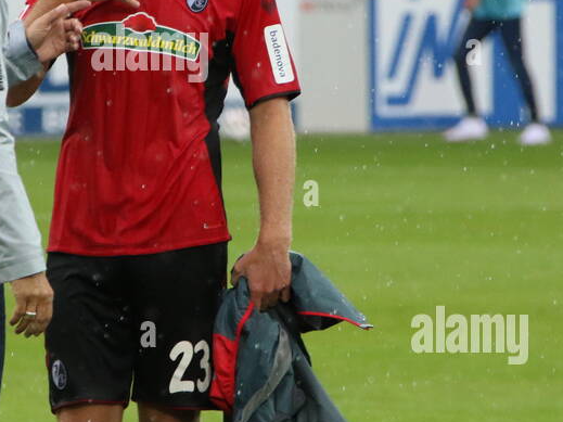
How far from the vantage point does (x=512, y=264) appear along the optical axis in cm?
1196

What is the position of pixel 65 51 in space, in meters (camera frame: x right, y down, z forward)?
(-0.54, -0.40, 5.44)

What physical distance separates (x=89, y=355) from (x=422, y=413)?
325cm

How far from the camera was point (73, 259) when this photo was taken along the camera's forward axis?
544 cm

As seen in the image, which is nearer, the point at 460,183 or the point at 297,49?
the point at 460,183

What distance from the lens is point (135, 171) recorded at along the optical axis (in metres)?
5.42

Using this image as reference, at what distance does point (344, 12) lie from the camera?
18662 millimetres

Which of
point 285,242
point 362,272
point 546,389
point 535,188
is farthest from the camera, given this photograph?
point 535,188

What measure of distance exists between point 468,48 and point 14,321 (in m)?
13.4

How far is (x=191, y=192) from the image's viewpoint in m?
5.45

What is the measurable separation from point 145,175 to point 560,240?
25.2 ft

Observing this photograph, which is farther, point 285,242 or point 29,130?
point 29,130

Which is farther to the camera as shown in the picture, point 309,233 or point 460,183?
point 460,183

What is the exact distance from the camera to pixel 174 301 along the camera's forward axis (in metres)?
5.43

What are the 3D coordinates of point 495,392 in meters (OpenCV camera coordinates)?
(0.86, 0.73, 8.90)

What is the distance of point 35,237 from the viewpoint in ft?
16.3

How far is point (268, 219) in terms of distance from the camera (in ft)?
17.7

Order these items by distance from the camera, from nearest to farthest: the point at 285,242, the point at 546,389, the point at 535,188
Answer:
the point at 285,242
the point at 546,389
the point at 535,188

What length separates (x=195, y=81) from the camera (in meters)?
5.46

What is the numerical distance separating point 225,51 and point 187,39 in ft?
0.43

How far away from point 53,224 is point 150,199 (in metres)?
0.31

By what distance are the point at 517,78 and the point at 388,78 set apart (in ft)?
3.94

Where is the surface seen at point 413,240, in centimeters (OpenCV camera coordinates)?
(77, 17, 1282)
